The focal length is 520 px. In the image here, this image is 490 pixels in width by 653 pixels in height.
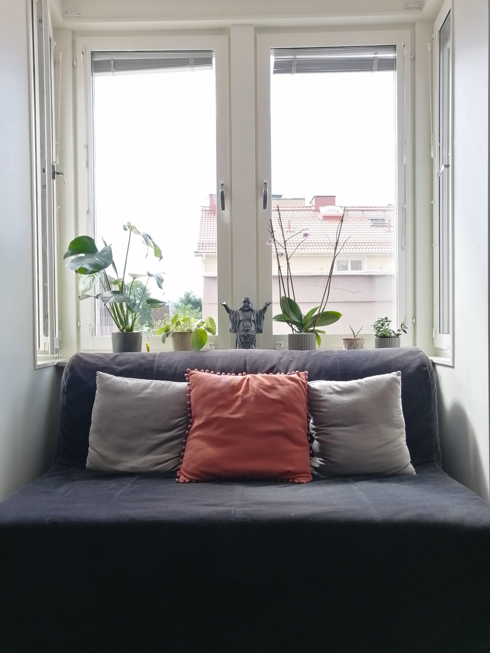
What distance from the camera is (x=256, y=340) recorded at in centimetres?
251

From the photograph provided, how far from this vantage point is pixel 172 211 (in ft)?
8.50

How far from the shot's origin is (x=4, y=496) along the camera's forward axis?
74.0 inches

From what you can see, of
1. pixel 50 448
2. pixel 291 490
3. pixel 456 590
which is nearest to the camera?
pixel 456 590

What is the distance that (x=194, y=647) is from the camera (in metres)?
1.46

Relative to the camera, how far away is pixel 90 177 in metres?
2.58

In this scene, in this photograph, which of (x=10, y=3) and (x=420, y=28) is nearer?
(x=10, y=3)

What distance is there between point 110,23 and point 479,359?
7.31 ft

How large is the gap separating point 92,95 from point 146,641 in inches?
92.4

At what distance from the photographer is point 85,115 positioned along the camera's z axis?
2566 mm

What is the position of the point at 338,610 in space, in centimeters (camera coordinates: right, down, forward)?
(26, 79, 145)

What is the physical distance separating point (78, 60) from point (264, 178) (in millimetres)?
1064

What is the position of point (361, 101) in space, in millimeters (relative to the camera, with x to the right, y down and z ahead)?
(574, -1109, 2588)

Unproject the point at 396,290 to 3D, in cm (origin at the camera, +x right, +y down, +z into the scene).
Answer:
(74, -18, 256)

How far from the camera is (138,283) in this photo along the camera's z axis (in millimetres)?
2543

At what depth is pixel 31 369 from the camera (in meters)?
2.11

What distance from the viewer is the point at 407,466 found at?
1.93 metres

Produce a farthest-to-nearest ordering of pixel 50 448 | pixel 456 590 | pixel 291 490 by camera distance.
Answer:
pixel 50 448 → pixel 291 490 → pixel 456 590

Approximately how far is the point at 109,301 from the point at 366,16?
1.79 meters

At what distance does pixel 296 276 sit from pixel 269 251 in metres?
0.18

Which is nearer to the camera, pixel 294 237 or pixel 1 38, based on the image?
pixel 1 38

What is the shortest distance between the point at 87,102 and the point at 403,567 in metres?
2.41

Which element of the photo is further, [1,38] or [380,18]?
[380,18]
